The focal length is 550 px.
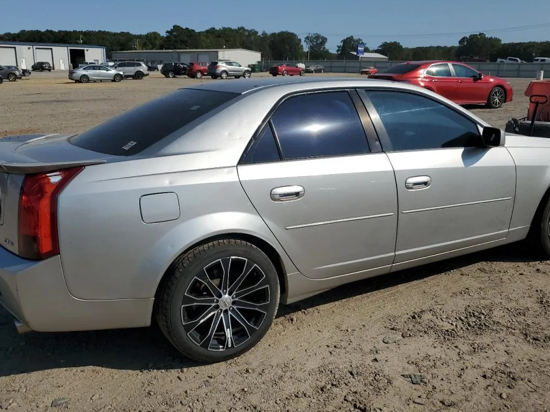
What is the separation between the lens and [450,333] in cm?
358

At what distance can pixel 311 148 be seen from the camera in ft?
11.4

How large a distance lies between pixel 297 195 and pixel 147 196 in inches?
35.5

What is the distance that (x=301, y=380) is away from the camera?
3.07 m

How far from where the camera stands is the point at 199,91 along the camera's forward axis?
155 inches

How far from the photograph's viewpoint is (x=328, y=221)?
11.3 ft

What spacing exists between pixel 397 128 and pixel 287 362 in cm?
180

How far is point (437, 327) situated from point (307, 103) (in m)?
1.72

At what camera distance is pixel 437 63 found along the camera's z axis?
1768cm

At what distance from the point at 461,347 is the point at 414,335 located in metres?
0.30

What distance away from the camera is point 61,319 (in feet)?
9.54

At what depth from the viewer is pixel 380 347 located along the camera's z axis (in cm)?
341

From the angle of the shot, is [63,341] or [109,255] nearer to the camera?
[109,255]

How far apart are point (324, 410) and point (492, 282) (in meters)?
2.24

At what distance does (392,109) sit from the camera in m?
3.99

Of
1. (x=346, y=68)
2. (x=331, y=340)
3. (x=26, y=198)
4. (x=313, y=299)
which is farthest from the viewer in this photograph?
(x=346, y=68)

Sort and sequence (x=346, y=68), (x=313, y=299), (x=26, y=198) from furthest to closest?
(x=346, y=68), (x=313, y=299), (x=26, y=198)

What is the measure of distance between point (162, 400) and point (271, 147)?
1562mm

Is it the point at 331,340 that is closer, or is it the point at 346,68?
the point at 331,340

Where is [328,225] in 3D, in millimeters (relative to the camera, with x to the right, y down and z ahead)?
(333, 122, 3456)

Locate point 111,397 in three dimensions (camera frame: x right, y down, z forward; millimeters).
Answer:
(-874, 1023, 2924)

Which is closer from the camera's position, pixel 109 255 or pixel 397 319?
pixel 109 255

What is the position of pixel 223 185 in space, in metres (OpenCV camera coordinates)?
(-0.28, -0.12, 3.09)
